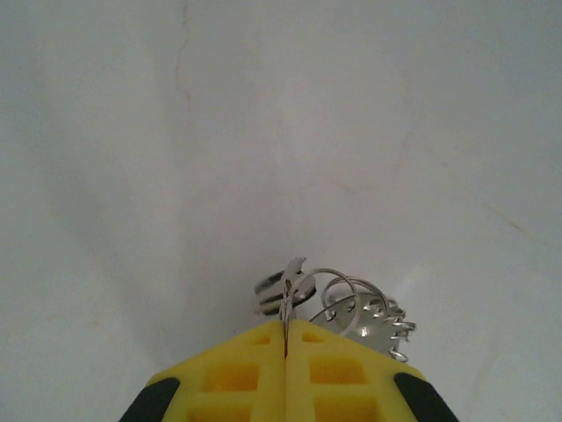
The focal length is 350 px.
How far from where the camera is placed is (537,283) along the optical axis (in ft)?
0.853

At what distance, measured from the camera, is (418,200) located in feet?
0.811

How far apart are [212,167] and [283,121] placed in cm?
5.7

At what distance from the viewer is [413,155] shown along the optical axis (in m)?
0.253

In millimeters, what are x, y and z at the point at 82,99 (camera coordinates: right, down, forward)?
(-119, -66, 204)

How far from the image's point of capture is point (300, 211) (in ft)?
0.738

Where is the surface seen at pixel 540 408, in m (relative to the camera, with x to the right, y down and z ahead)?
(0.183, 0.140, 0.243)

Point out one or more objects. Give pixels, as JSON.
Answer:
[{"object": "keyring", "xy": [358, 316]}]

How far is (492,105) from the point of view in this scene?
0.279 meters

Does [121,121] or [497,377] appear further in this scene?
[497,377]

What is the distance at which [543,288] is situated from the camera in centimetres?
26.0

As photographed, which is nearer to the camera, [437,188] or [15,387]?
[15,387]

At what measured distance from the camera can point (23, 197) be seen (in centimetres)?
18.8

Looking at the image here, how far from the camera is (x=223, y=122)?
0.223 meters

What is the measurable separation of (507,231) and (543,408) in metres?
0.126

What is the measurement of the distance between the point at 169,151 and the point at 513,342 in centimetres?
27.2

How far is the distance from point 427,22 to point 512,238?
0.604 feet

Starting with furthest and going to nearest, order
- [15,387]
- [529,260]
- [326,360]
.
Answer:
[529,260], [15,387], [326,360]
